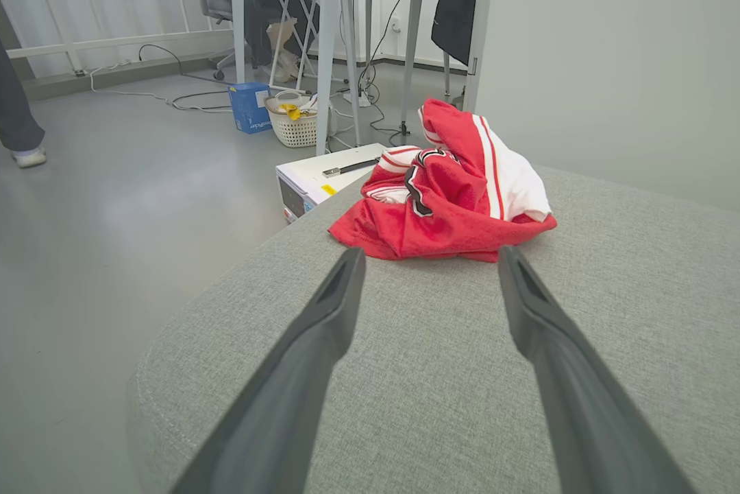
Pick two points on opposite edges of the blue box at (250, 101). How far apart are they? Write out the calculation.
Real size ~ 18.8 cm
Edges: (247, 82), (255, 132)
Apparent size = sqrt((255 - 247)**2 + (132 - 82)**2) = 51 px
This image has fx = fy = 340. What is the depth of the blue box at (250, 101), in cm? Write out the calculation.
Distance from the camera = focal length * real size / apparent size = 340 * 18.8 / 51 = 125.3 cm
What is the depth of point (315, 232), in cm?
31.9
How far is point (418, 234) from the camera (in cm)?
26.5
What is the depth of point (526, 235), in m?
0.27
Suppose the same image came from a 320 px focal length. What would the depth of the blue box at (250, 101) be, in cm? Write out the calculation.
Distance from the camera = focal length * real size / apparent size = 320 * 18.8 / 51 = 118.0 cm
